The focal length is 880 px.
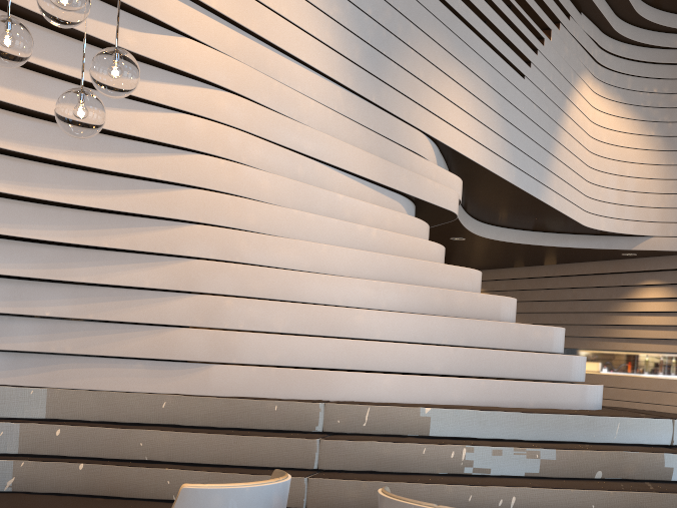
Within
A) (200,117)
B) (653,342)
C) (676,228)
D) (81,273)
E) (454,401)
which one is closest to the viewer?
(81,273)

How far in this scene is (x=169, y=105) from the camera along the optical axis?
449cm

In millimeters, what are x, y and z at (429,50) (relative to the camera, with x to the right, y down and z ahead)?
(683, -1522, 6931)

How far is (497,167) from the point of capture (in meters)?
8.24

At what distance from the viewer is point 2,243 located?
419 cm

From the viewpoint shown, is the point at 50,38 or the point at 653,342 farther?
the point at 653,342

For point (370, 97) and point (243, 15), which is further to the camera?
point (370, 97)

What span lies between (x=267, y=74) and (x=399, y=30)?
1693 mm

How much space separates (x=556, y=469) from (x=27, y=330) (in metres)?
2.90

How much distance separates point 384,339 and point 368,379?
33 cm

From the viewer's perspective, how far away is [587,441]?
16.7 ft

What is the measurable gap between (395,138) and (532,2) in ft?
11.3

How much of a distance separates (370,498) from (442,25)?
414cm

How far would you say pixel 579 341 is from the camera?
13334 millimetres

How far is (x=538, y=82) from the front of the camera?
30.2 ft

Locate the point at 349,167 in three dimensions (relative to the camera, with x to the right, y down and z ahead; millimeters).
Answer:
(66, -546, 5794)

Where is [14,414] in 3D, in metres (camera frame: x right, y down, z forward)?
(-1.63, 0.80, 4.35)

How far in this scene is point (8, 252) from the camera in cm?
420

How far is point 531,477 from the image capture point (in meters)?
4.82

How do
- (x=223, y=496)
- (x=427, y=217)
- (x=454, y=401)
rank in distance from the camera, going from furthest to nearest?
1. (x=427, y=217)
2. (x=454, y=401)
3. (x=223, y=496)

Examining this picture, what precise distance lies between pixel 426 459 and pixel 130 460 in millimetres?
1548

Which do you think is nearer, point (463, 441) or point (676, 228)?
point (463, 441)

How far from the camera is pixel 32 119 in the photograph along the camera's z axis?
4080mm
